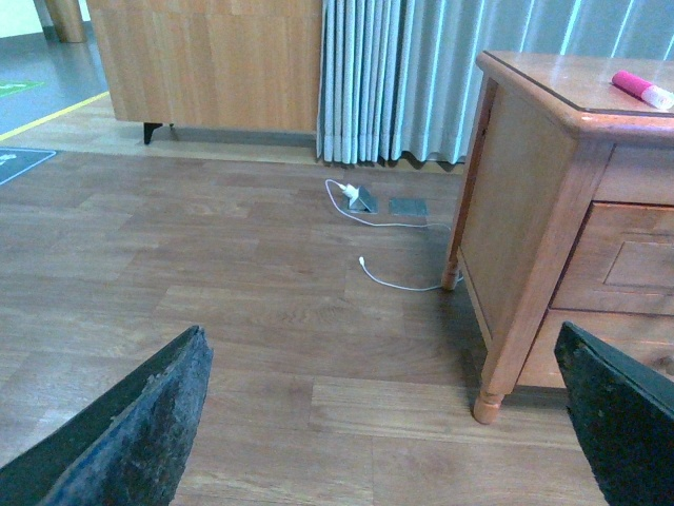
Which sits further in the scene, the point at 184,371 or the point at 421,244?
the point at 421,244

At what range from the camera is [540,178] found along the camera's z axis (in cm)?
49.4

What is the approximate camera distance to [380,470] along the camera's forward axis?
2.089 feet

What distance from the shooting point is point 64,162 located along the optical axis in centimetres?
159.5

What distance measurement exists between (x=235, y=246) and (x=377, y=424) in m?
0.65

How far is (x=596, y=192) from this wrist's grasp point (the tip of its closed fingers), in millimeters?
451

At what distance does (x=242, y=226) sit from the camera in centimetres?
124.8

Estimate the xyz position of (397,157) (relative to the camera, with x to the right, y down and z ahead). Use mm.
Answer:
(246, -408, 1693)

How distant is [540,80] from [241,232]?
887mm

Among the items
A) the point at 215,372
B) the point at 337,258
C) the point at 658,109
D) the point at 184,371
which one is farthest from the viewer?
the point at 337,258

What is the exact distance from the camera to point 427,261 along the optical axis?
1124mm

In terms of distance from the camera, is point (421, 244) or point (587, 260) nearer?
point (587, 260)

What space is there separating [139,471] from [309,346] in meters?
0.80

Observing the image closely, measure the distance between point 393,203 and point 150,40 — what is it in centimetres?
109.3

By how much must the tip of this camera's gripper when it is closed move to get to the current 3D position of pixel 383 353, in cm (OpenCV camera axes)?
(8.6, 16.9, 74.4)

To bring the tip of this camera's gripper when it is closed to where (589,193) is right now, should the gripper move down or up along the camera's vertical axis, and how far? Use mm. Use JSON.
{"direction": "up", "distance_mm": 92}

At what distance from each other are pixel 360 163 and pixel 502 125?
1.06m

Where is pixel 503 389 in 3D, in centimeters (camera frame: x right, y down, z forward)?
(25.7, 20.0, 64.2)

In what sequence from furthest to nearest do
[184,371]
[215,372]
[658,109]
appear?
[215,372]
[658,109]
[184,371]

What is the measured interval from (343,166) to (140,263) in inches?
34.93

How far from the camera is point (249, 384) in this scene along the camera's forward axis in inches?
30.26

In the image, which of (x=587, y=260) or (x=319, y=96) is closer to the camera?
(x=587, y=260)

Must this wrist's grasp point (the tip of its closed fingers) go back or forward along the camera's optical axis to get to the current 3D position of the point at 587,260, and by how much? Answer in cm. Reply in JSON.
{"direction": "forward", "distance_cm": 39.9}

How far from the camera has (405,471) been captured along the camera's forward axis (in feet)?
2.09

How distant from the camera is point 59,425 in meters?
0.68

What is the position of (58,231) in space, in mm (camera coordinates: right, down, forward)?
(-787, -78, 1179)

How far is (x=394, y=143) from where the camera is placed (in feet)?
5.42
